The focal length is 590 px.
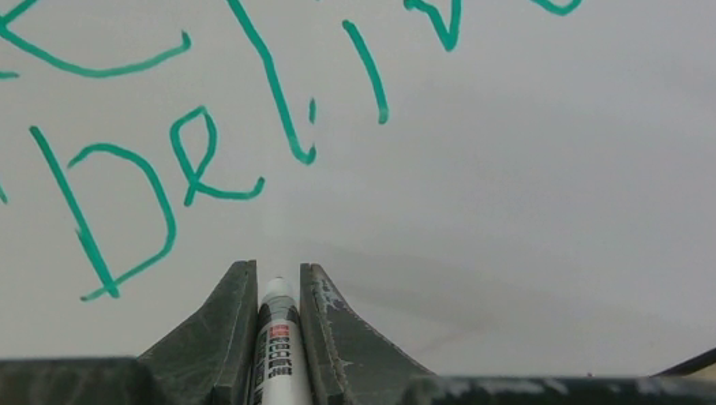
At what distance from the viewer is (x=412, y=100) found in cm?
18.1

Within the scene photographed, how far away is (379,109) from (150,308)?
0.099 m

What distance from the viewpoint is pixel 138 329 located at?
0.193m

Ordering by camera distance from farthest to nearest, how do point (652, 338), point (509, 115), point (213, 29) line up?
1. point (652, 338)
2. point (509, 115)
3. point (213, 29)

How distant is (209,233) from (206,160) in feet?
0.080

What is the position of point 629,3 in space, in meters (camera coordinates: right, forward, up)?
(0.079, 0.181, 0.059)

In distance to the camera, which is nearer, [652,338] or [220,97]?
[220,97]

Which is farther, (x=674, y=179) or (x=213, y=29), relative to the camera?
(x=674, y=179)

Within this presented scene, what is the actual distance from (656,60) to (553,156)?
1.62 inches

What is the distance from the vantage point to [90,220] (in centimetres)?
17.9

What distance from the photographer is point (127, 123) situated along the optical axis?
0.170 meters

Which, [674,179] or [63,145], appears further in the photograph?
[674,179]

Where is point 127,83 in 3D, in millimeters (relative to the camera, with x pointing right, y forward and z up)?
(-68, 167, 35)

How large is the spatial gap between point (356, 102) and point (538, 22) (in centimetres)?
5.8

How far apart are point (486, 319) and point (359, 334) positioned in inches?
4.74

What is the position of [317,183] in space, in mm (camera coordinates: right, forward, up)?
(-13, 185, 6)

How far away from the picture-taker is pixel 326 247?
7.59 inches

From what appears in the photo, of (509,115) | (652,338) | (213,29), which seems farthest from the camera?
(652,338)

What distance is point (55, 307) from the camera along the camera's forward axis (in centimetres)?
18.6

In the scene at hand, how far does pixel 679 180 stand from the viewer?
20.2 cm

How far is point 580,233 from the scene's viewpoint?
20.3 cm

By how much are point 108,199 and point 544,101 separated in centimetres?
13.8

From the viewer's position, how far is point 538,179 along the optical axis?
7.68 inches
